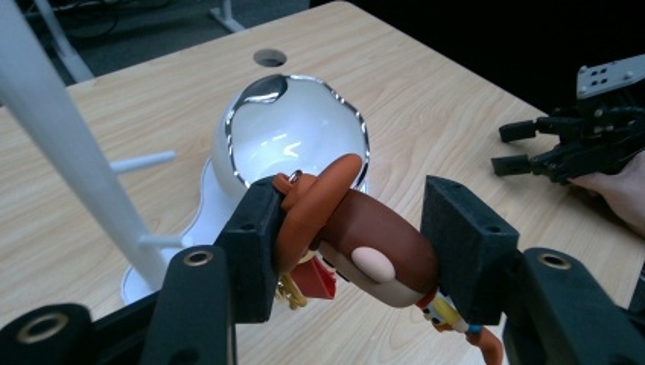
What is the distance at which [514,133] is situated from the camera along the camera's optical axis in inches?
16.46

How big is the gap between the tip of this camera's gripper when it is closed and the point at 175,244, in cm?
11.8

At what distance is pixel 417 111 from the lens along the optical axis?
0.453 meters

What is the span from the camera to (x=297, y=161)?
33.6cm

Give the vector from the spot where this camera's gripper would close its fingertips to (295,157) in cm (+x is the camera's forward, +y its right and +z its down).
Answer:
(22.1, -3.6, -3.2)

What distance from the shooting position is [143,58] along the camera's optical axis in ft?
4.803

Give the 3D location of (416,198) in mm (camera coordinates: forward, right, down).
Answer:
(359, 103, 18)

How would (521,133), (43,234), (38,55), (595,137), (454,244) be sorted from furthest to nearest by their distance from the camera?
(521,133)
(595,137)
(43,234)
(38,55)
(454,244)

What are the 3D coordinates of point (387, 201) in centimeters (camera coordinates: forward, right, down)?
(35.1, 7.0, 2.1)

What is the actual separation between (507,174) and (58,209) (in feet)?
1.528

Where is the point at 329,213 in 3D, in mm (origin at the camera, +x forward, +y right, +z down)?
(86, 2, 8)

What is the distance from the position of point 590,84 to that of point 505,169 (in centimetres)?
11.2

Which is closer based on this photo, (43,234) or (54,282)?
(54,282)

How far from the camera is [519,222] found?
0.357 meters

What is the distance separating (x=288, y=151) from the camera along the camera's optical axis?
0.329 meters

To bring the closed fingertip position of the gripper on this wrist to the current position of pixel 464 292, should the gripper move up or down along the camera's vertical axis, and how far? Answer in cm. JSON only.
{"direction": "down", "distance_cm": 2.0}

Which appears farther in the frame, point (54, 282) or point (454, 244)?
point (54, 282)

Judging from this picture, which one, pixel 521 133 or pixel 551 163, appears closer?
pixel 551 163

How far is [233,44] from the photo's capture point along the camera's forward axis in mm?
494

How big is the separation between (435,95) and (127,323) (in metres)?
0.494

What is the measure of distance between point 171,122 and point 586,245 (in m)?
0.479

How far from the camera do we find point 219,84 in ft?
1.426

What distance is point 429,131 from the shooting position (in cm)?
43.1

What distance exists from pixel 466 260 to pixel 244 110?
0.722 feet

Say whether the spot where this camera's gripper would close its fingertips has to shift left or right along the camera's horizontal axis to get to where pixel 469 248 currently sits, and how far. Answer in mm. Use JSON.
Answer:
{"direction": "right", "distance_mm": 24}

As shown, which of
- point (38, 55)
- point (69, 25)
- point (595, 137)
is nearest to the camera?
point (38, 55)

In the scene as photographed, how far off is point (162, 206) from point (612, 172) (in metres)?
0.456
